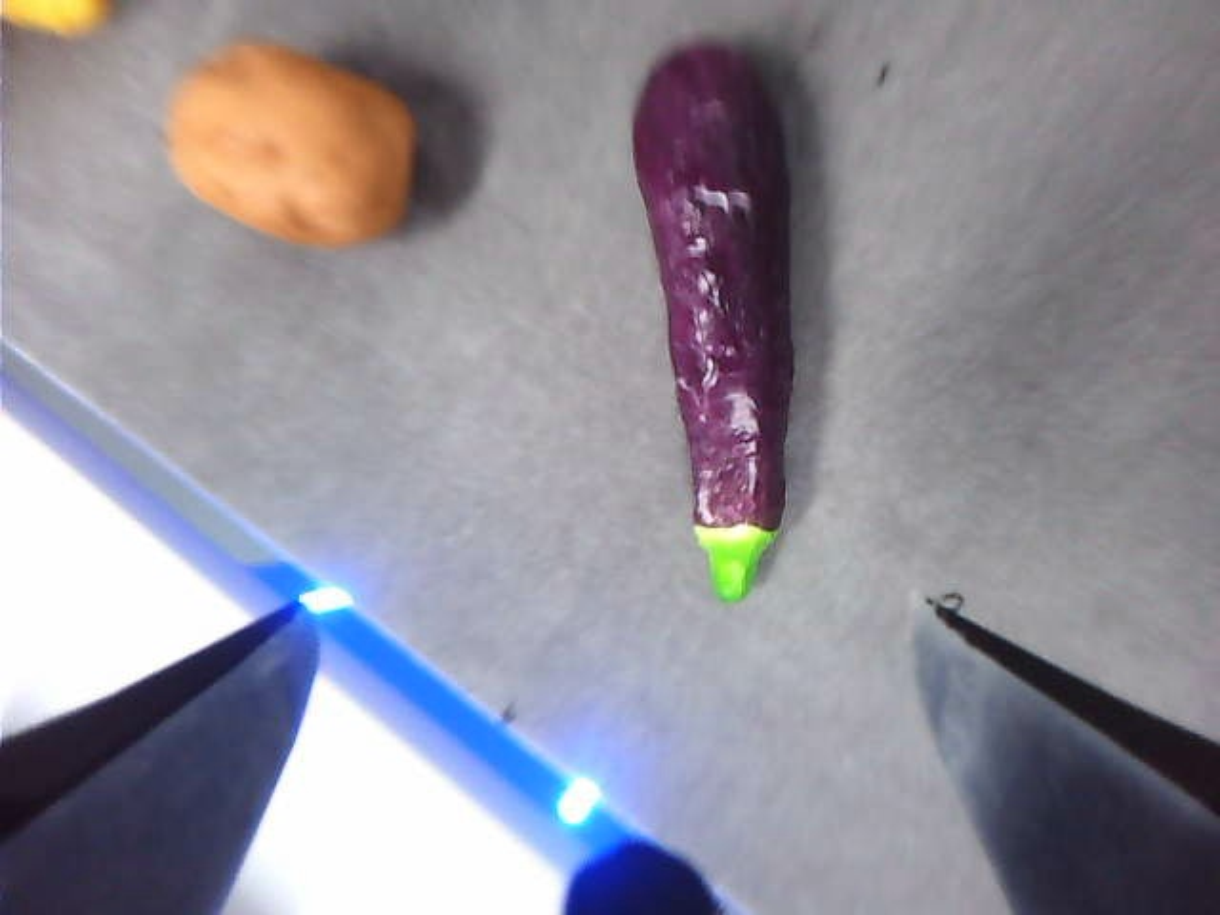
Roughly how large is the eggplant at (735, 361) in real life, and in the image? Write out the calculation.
True span ≈ 15.4 cm
Edge pixels: (696, 44), (760, 559)
Apparent span = sqrt((760 - 696)^2 + (559 - 44)^2) = 519 px
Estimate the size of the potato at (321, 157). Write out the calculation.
True span ≈ 8.3 cm
Edge pixels: (172, 100), (409, 191)
Apparent span = sqrt((409 - 172)^2 + (191 - 100)^2) = 254 px
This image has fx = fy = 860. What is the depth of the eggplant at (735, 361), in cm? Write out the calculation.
Depth = focal length * true span / apparent span = 860 * 15.4 / 519 = 25.5 cm
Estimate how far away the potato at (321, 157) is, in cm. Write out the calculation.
Depth = focal length * true span / apparent span = 860 * 8.3 / 254 = 28.1 cm
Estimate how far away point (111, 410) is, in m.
0.368
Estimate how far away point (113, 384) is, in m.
0.366
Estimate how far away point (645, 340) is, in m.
0.293
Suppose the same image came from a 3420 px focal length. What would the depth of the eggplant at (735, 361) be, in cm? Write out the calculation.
Depth = focal length * true span / apparent span = 3420 * 15.4 / 519 = 101.5 cm
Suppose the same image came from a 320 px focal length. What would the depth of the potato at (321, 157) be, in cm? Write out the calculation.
Depth = focal length * true span / apparent span = 320 * 8.3 / 254 = 10.5 cm
